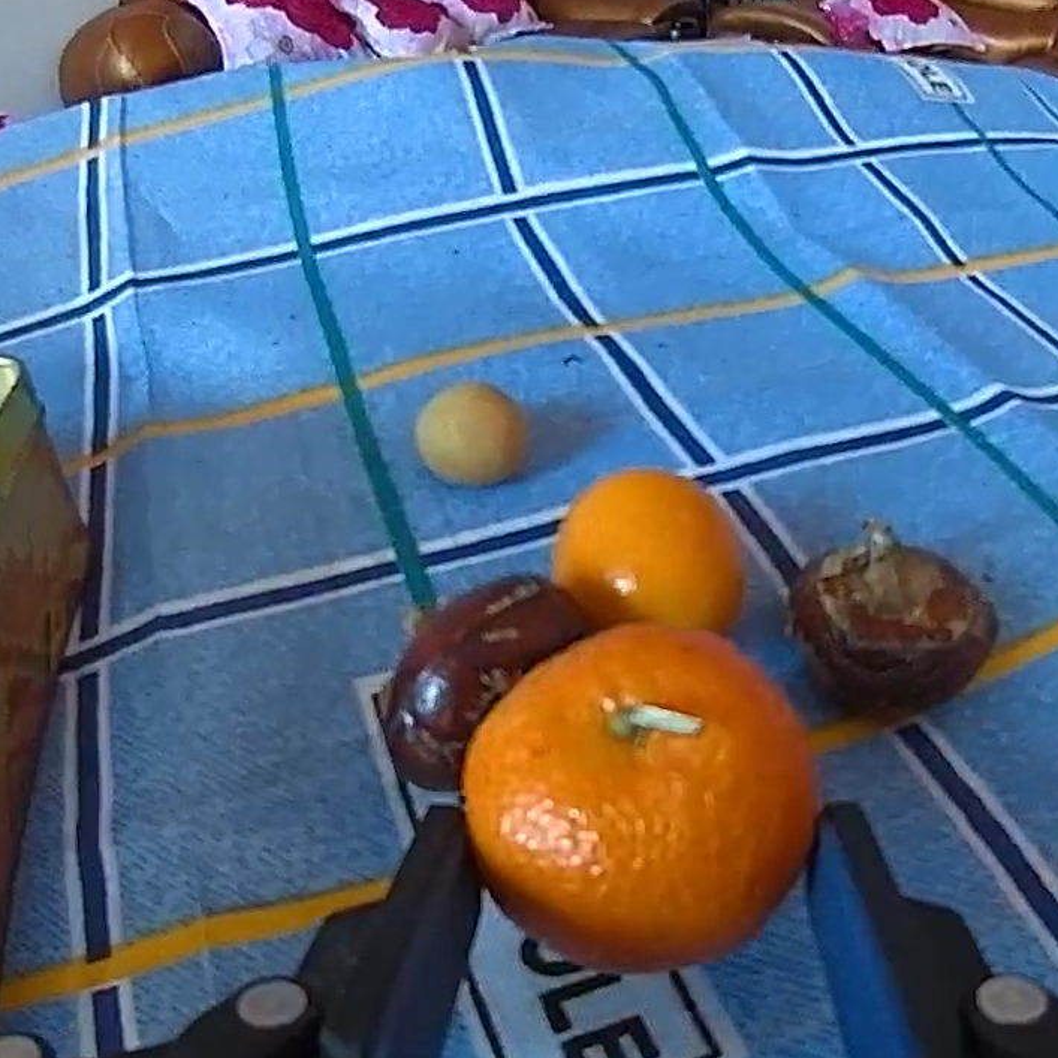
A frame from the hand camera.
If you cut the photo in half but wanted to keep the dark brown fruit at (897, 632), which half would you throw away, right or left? Left.
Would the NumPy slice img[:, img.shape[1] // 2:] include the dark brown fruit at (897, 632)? Yes.
